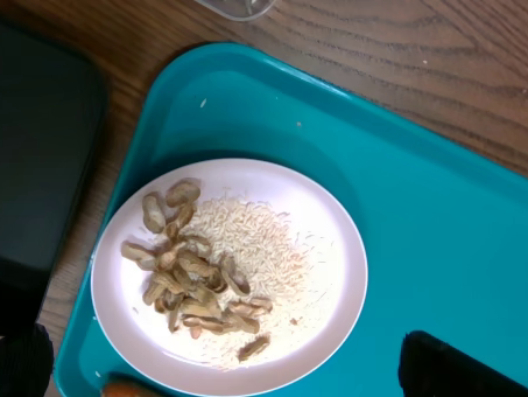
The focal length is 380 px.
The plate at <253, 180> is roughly 18.5 cm across.
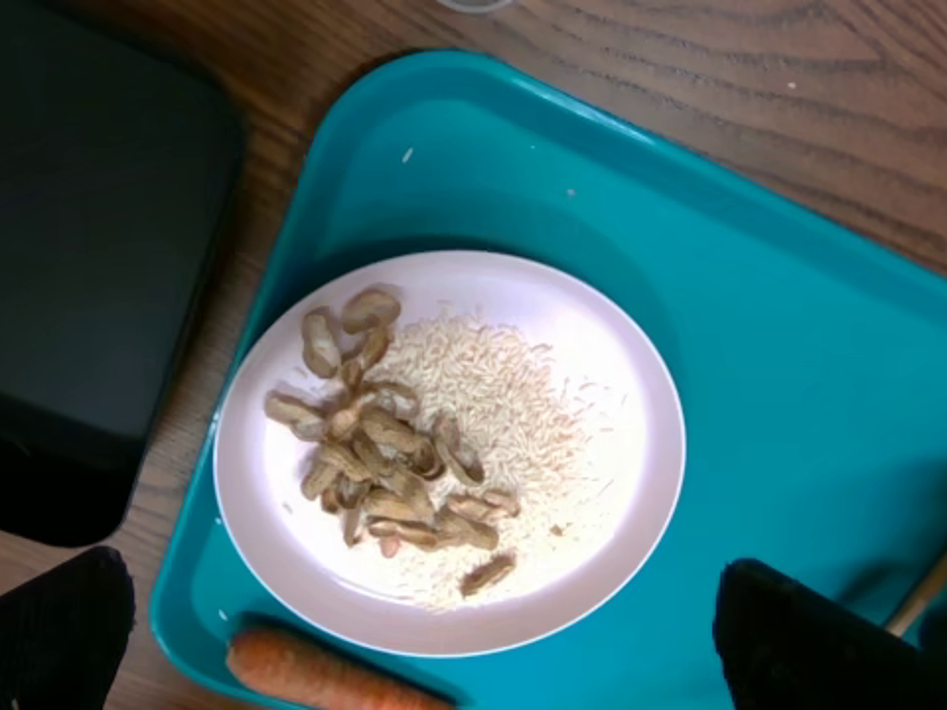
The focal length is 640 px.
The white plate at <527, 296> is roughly 18.3 cm across.
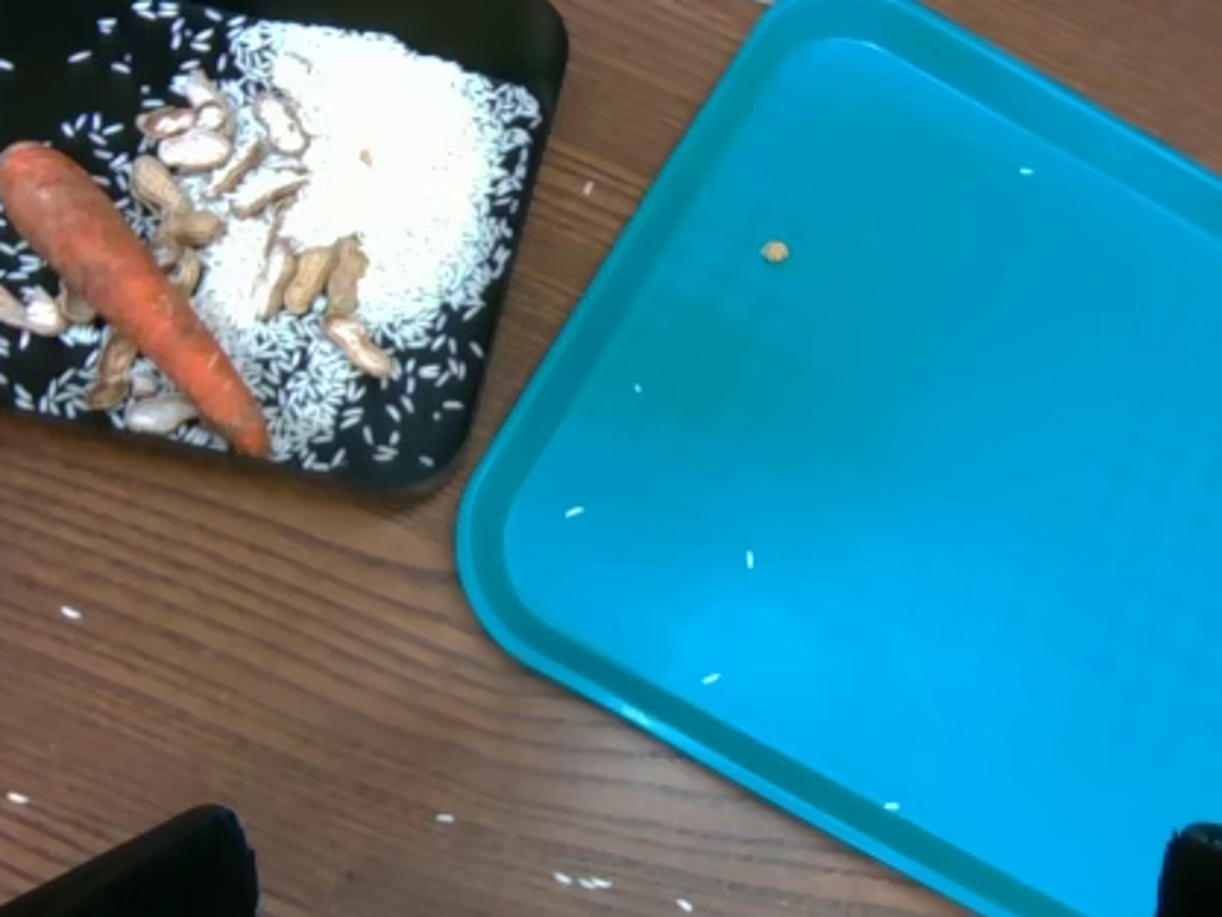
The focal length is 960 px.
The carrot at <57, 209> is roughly 2.2 cm across.
